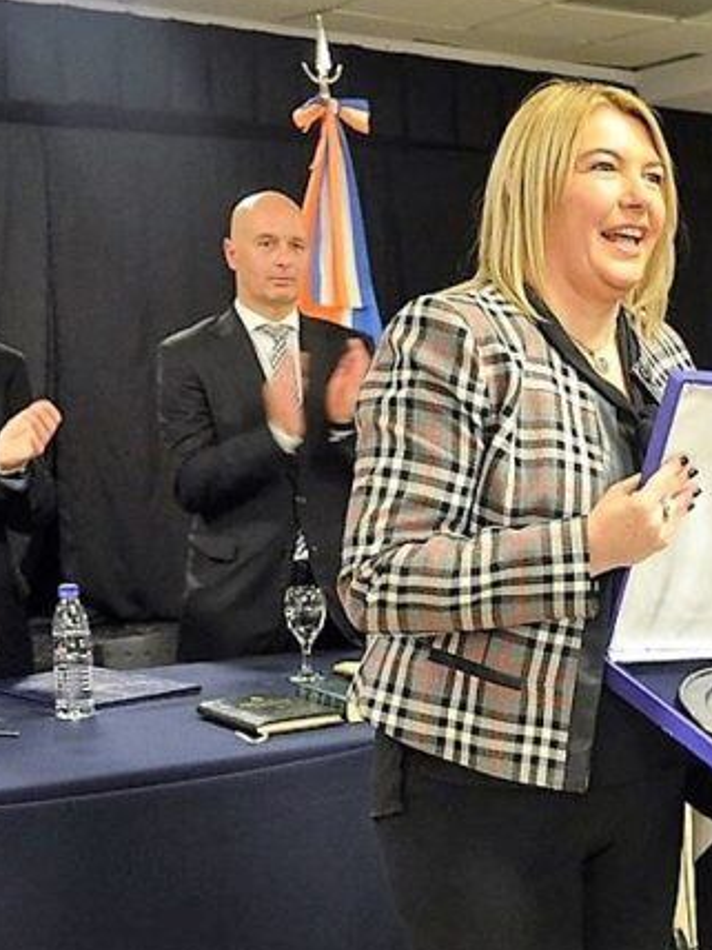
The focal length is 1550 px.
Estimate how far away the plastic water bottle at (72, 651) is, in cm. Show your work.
Edges: (70, 583), (75, 720)
Actual size ≈ 21.5 cm
Size in pixels = √((75 - 70)² + (720 - 583)²) = 137 px
Distance = focal length · actual size / size in pixels = 1550 · 21.5 / 137 = 243.2 cm
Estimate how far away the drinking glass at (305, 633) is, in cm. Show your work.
Edges: (304, 584), (304, 681)
Actual size ≈ 16.7 cm
Size in pixels = 681 - 584 = 97 px
Distance = focal length · actual size / size in pixels = 1550 · 16.7 / 97 = 266.9 cm
